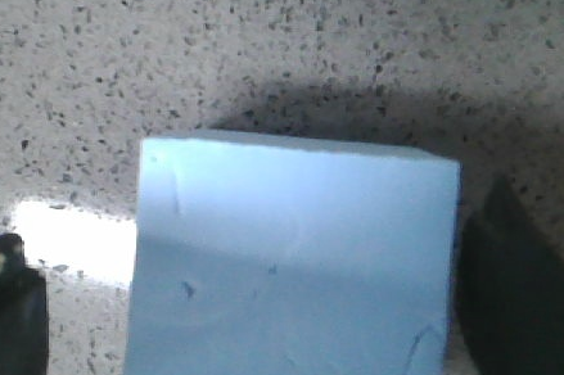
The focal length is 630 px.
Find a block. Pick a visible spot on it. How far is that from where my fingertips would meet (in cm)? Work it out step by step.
Where the fingertips would meet: at (249, 275), depth ~ 11.7 cm
Block: at (290, 284), depth ~ 11.8 cm
Forward = object depth - fingertip depth = 11.8 - 11.7 = 0.1 cm
Right of the fingertips ~ 0.8 cm
Down from the fingertips ~ 0.2 cm
Total distance = sqrt(forward**2 + right**2 + down**2) = sqrt(0.1**2 + 0.8**2 + 0.2**2) = 0.8 cm
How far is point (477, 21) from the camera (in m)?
0.17
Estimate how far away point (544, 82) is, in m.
0.17
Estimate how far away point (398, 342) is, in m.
0.12
